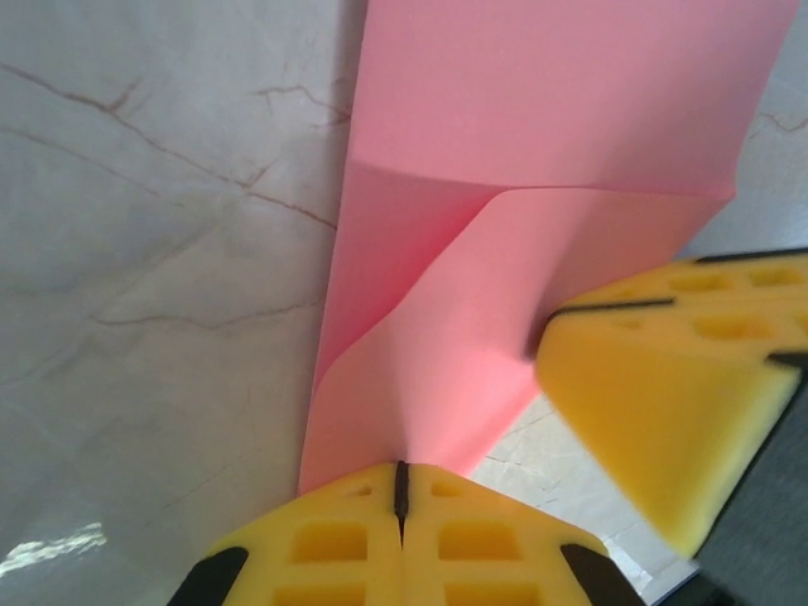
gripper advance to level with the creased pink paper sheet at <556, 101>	0.5 inches
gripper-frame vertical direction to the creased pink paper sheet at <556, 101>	Up
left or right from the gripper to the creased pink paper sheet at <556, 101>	Right
